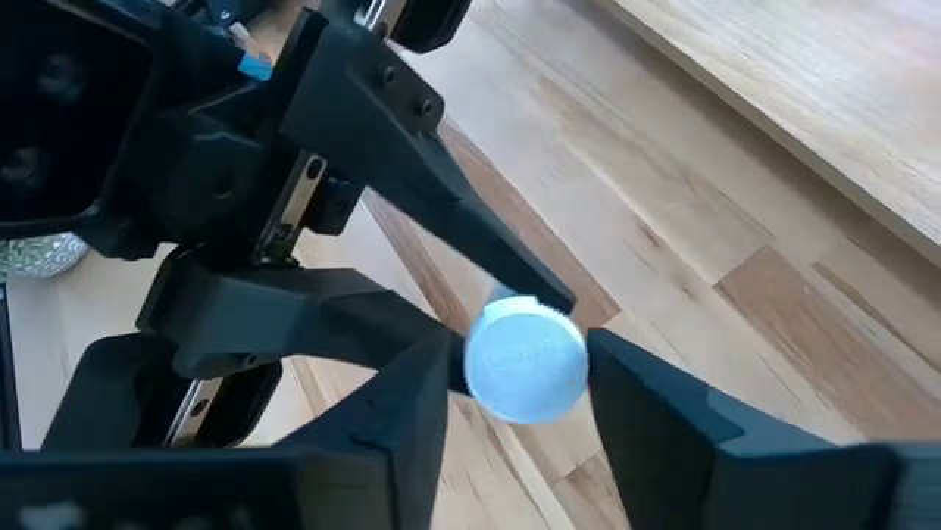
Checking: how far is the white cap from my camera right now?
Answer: 0.103 m
